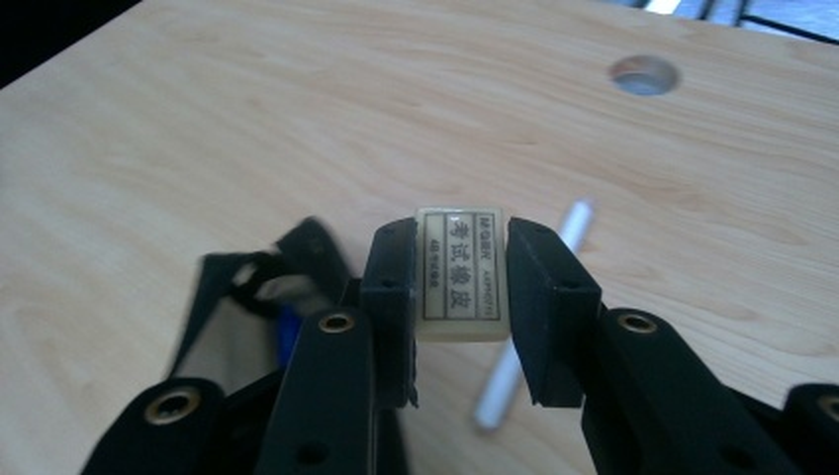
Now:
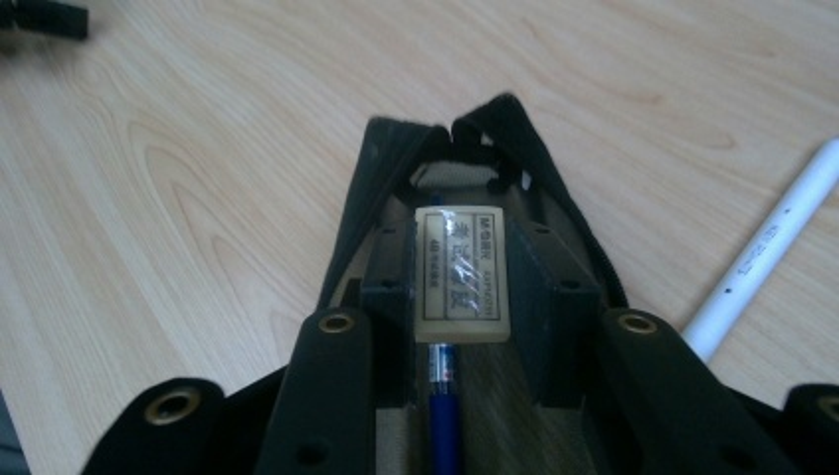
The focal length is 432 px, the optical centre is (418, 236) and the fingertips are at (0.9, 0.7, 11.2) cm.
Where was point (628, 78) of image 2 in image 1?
[435, 176]
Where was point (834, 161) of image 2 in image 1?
[579, 216]
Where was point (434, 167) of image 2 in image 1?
[283, 279]
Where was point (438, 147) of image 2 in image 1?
[272, 265]
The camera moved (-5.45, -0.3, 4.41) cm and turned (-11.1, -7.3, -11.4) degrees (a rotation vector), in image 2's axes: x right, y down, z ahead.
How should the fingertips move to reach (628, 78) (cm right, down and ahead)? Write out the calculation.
Same point in image 1: (435, 176)
Lens distortion: small
Without the rotation = (435, 176) rotated by (11.1, 7.3, 11.4) degrees = (514, 97)
Shift in x = 514 - 628 = -114 px
Pixels from centre = 514 - 418 = 96 px
Depth = (focal length * move right - pixels from centre * move ahead) / shift = (432 * (-5.45) - 96 * 4.41) / (-114) = (-2354.4 - 423.36) / (-114) = -2777.76 / (-114) = 24.4 cm
Right of the camera = (x - centre x) * depth / focal length = (628 - 418) * 24.4 / 432 = 11.9 cm
Down from the camera = (y - centre y) * depth / focal length = (78 - 236) * 24.4 / 432 = -8.9 cm
Offset = (right, down, depth) - fingertips = (11.9, -8.9, 24.4) - (0.9, 0.7, 11.2) = (11.0, -9.6, 13.2) cm
Between the fingers? no
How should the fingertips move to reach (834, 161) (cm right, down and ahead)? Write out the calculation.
Same point in image 1: (579, 216)
Lens distortion: small
Without the rotation = (579, 216) rotated by (11.1, 7.3, 11.4) degrees = (659, 168)
Shift in x = 659 - 834 = -175 px
Pixels from centre = 659 - 418 = 241 px
Depth = (focal length * move right - pixels from centre * move ahead) / shift = (432 * (-5.45) - 241 * 4.41) / (-175) = (-2354.4 - 1062.81) / (-175) = -3417.21 / (-175) = 19.5 cm
Right of the camera: about 18.9 cm
Down from the camera: about -3.5 cm
Offset = (right, down, depth) - fingertips = (18.9, -3.5, 19.5) - (0.9, 0.7, 11.2) = (18.0, -4.2, 8.3) cm
Between the fingers? no
